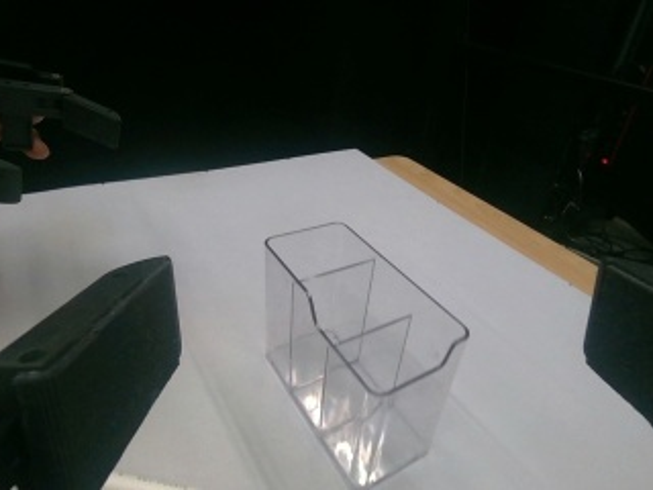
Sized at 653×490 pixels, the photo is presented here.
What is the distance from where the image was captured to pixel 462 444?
290mm

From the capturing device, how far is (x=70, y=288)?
0.381 meters

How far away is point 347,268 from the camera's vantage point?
0.277 m

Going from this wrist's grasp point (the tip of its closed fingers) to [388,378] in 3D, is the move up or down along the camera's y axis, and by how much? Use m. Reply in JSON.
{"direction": "down", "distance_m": 0.077}

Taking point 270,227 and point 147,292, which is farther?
point 270,227

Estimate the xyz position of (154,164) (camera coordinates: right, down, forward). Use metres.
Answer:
(-0.291, -0.136, 0.753)

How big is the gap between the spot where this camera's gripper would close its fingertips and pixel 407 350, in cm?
17.3

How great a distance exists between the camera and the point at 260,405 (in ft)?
0.990

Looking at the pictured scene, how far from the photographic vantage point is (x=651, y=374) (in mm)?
74

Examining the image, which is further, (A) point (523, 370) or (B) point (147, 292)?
(A) point (523, 370)

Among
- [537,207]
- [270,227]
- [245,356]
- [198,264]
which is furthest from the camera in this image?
[537,207]

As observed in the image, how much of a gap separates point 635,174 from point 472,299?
1.839m

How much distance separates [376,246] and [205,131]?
452 mm

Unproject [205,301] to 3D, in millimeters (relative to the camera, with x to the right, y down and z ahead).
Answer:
(-105, 49, 386)

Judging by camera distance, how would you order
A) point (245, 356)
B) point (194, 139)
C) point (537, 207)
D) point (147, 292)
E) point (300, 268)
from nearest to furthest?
point (147, 292)
point (300, 268)
point (245, 356)
point (194, 139)
point (537, 207)

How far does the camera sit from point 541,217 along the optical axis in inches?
74.15

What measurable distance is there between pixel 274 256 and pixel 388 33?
0.922 meters

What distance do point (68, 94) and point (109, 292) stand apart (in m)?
0.313

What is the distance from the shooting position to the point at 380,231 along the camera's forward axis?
520mm

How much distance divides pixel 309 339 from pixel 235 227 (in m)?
0.267

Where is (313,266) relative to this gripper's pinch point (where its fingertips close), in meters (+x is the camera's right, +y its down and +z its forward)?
(-0.020, 0.009, 0.200)

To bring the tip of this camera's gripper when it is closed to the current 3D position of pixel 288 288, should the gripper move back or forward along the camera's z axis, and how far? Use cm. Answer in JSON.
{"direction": "forward", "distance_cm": 15.2}

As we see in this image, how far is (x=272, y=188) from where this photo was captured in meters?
0.589

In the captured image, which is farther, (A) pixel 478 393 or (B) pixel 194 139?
(B) pixel 194 139

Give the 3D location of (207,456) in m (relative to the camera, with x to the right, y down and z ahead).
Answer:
(-0.072, 0.127, 0.266)

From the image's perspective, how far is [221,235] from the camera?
0.478 meters

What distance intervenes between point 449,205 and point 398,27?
0.616 m
